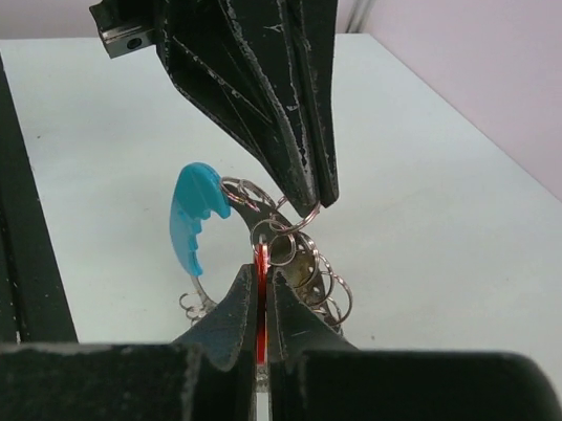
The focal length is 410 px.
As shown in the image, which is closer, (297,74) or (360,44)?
(297,74)

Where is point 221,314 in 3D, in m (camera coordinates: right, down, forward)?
(-0.014, 0.025, 0.095)

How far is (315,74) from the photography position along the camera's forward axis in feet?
0.45

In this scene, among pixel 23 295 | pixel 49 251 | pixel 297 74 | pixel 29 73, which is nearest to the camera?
pixel 297 74

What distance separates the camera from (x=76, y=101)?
0.52 m

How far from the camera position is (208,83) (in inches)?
6.61

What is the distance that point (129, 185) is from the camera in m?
0.45

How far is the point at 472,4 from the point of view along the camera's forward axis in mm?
723

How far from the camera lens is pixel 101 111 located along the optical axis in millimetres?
522

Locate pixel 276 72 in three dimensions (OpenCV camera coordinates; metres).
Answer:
(-0.002, -0.043, 0.131)

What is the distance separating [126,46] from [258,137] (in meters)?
0.06

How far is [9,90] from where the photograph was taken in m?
0.51

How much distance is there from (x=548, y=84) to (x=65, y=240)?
707mm

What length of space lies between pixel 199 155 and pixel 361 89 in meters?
0.36

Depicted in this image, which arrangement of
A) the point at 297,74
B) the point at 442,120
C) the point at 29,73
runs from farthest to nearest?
1. the point at 442,120
2. the point at 29,73
3. the point at 297,74

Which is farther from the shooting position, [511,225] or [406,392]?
[511,225]

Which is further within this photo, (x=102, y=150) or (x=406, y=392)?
(x=102, y=150)

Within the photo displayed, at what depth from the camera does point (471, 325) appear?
442 mm

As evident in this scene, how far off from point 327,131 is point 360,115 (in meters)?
0.56

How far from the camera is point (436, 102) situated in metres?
0.78

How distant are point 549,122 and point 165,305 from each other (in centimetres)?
64.1

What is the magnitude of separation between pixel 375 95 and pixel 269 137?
0.64 m

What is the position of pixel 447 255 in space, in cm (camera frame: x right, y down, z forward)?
(20.4, 5.5, 50.8)
